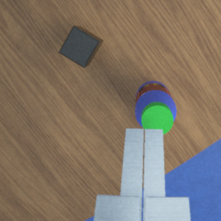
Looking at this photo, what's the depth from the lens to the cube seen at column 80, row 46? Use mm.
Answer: 283 mm
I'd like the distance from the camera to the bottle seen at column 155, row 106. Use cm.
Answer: 23.8 cm
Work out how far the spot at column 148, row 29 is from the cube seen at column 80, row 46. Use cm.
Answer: 8.4 cm
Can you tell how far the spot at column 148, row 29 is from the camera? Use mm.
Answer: 302 mm
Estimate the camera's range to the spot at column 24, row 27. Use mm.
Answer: 318 mm
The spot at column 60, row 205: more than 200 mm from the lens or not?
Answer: yes
